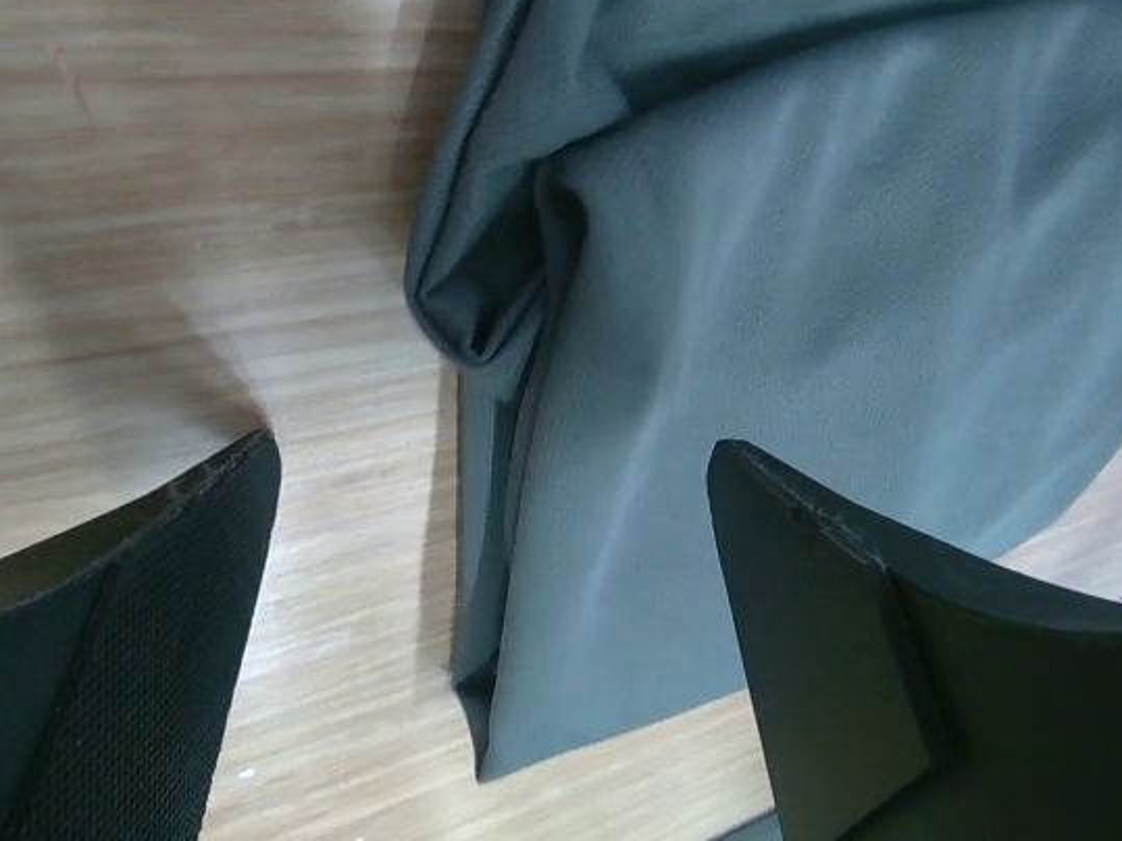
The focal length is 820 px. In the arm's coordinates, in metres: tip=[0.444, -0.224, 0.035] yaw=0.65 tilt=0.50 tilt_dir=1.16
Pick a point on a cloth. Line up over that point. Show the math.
Cloth: pixel (804, 175)
Going straight down, the gripper lands at: (472, 406)
Gap right in the picture: about 0.062 m
Gap up in the picture: about 0.041 m
Picture right, in the arm's axes = (cos(yaw), sin(yaw)) = (cos(0.65), sin(0.65)) = (0.796, 0.605)
Picture up, in the arm's axes = (-sin(yaw), cos(yaw)) = (-0.605, 0.796)
Move = gap right * picture right + gap up * picture up = 0.062 * (0.796, 0.605) + 0.041 * (-0.605, 0.796) = (0.025, 0.070) m
Goal = tip + move = (0.444, -0.224) + (0.025, 0.070) = (0.469, -0.154) m
Distance to move = sqrt(0.025^2 + 0.070^2) = 0.074 m
Lined up before the move (within 0.02 m)? 0.074 >= 0.02, so no
